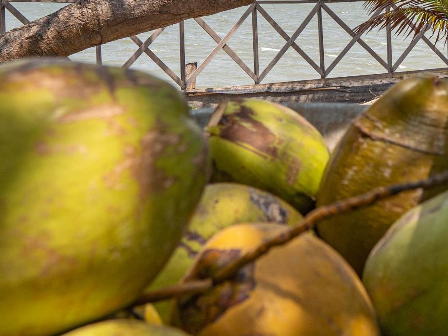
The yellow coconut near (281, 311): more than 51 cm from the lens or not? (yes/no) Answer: yes
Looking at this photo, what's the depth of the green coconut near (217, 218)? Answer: 87.9 cm
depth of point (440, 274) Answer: 85.1 cm
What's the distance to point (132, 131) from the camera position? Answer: 85.3 cm
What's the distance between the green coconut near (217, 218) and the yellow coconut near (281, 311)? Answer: 10.8 cm
